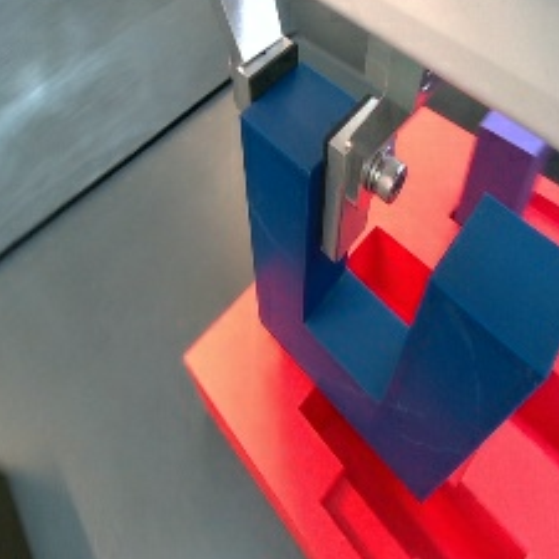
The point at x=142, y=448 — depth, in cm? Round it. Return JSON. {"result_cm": 25}
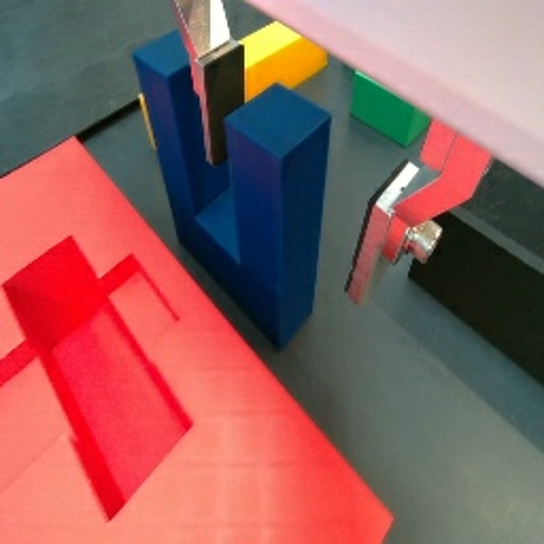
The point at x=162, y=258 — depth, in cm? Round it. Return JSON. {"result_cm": 16}
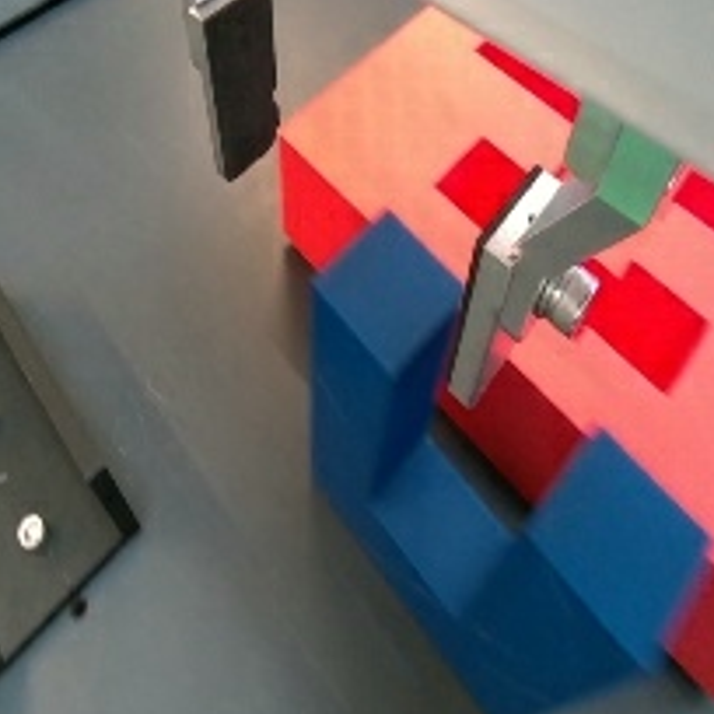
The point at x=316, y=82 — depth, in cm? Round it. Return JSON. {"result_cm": 33}
